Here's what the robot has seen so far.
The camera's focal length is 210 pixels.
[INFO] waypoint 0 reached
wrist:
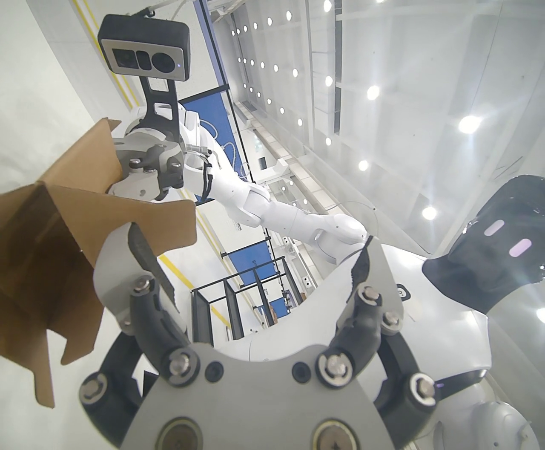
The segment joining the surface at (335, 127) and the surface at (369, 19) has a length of 2.01 metres.
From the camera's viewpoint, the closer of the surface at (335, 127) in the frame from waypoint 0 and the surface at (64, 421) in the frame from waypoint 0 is the surface at (64, 421) in the frame from waypoint 0.
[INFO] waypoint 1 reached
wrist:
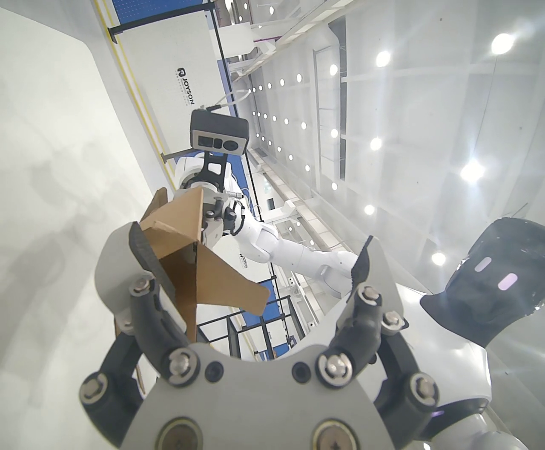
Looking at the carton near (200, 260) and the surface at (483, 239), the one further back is the surface at (483, 239).
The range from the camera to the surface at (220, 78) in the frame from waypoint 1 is 2.40 metres.
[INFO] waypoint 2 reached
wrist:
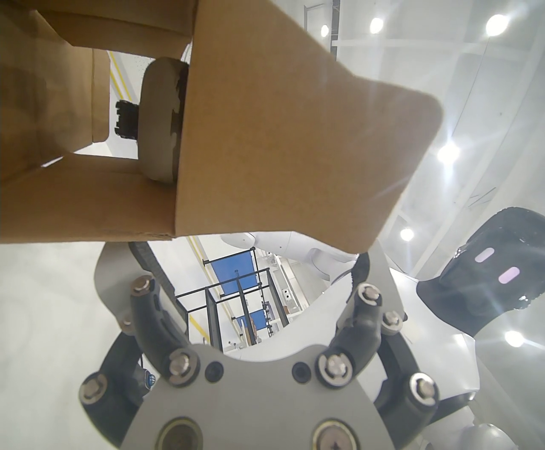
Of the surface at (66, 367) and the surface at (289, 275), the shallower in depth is the surface at (66, 367).
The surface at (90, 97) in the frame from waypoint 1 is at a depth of 0.39 metres.
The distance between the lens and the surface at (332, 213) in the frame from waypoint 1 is 5.72 metres.
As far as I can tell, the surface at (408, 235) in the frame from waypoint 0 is 4.09 metres from the camera.
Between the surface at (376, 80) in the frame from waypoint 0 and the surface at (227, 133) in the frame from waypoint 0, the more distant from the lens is the surface at (376, 80) in the frame from waypoint 0.
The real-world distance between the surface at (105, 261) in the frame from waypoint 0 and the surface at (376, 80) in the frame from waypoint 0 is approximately 4.75 metres.
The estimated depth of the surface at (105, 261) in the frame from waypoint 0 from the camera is 0.09 metres.
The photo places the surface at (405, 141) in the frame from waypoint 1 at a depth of 3.46 metres.
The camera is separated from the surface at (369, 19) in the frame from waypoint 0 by 3.06 metres.
